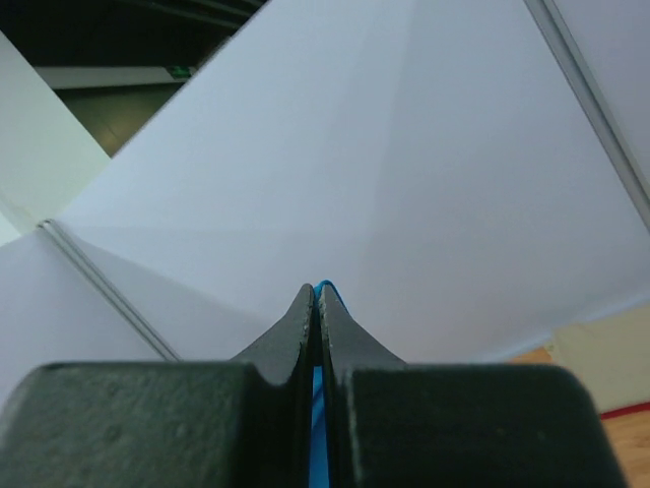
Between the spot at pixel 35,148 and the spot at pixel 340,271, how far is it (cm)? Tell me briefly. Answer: About 184.4 cm apart.
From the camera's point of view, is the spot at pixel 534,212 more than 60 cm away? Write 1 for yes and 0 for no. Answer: 1
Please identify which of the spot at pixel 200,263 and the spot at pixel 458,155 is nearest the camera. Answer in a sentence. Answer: The spot at pixel 458,155 is closest.
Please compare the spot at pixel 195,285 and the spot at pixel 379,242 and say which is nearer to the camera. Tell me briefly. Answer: Should be the spot at pixel 379,242.
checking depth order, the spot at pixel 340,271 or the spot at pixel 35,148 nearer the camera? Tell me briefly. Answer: Closer: the spot at pixel 340,271
